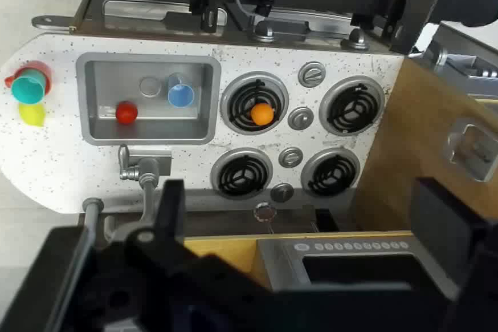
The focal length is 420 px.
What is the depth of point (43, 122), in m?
0.754
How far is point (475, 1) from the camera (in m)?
0.609
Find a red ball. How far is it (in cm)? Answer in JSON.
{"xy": [126, 113], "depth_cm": 80.2}
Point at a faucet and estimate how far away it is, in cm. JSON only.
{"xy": [143, 173], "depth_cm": 75.5}
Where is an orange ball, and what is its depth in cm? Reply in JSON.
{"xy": [262, 112], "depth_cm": 75.9}
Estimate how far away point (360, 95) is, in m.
0.782
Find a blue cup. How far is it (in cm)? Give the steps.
Position in the image: (29, 84)
Edges: (18, 101), (41, 73)
Span in pixels = √((41 − 18)² + (101 − 73)²) = 36 px
Real span ≈ 5.7 cm
Distance from the camera = focal length × real span ÷ span in pixels = 420 × 5.7 ÷ 36 = 66.5 cm
